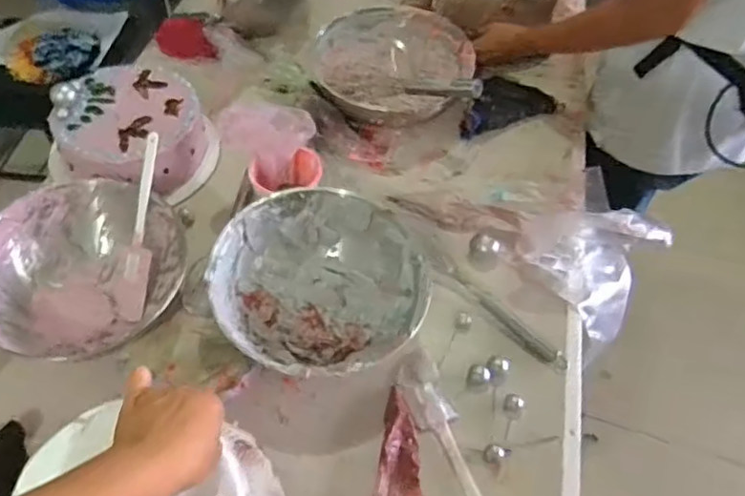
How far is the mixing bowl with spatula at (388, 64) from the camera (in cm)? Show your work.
Opposite edges: (305, 66), (475, 66)
Actual size ≈ 26.3 cm
Size in the image = 475 - 305 = 170 px
Focal length ≈ 590 px
Distance = focal length × actual size / size in the image = 590 × 26.3 / 170 = 91.3 cm
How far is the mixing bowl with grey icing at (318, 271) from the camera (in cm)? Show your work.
Opposite edges: (204, 279), (431, 279)
Actual size ≈ 26.6 cm
Size in the image = 431 - 204 = 227 px
Distance = focal length × actual size / size in the image = 590 × 26.6 / 227 = 69.1 cm
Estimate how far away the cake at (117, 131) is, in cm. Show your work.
Opposite edges: (48, 128), (210, 128)
Actual size ≈ 23.3 cm
Size in the image = 210 - 48 = 162 px
Distance = focal length × actual size / size in the image = 590 × 23.3 / 162 = 84.9 cm
